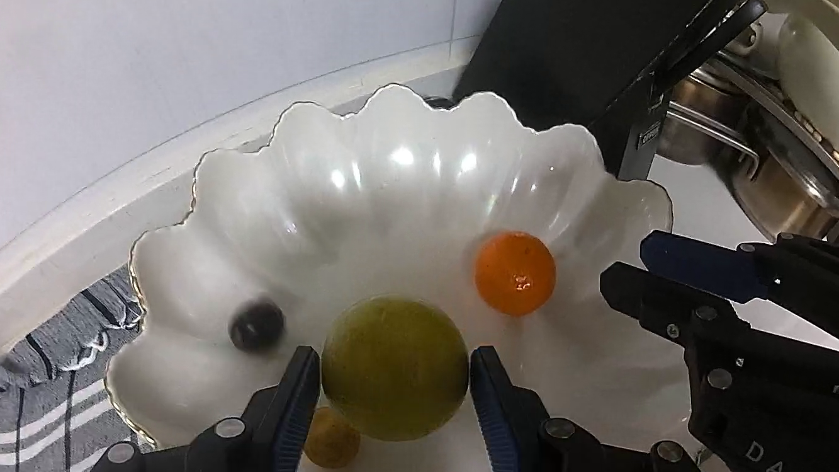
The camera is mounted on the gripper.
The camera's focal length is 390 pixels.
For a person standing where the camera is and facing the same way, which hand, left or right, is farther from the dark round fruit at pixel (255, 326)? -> right
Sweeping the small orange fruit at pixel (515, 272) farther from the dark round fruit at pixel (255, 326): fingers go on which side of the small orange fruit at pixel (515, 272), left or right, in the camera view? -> left
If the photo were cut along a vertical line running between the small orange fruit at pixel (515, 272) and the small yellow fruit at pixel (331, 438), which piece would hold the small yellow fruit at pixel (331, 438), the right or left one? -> left
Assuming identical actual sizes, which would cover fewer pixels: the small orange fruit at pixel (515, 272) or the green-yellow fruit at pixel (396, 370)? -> the small orange fruit
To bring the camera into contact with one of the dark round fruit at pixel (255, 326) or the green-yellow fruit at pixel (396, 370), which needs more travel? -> the dark round fruit
